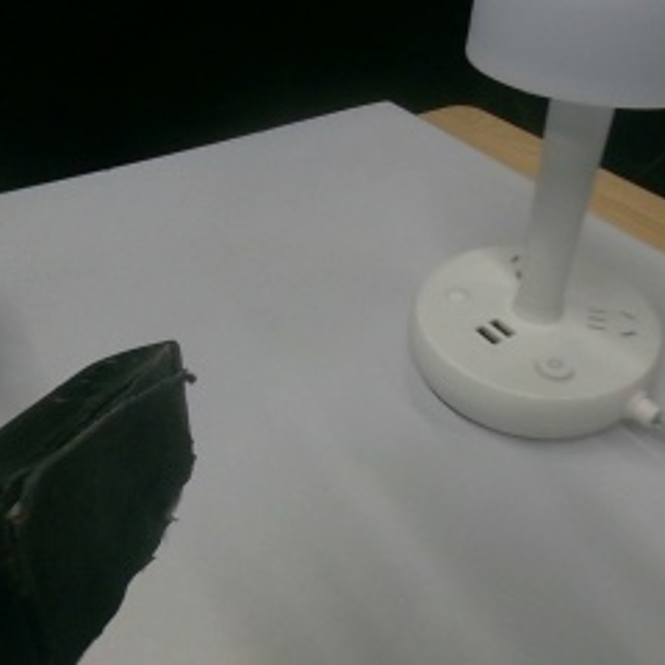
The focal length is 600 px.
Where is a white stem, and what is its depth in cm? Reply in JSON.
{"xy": [580, 123], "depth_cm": 21.3}
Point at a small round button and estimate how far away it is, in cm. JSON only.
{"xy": [555, 367], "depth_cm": 25.2}
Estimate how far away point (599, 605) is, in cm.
20.8
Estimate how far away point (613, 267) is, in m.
0.36
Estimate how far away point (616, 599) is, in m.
0.21
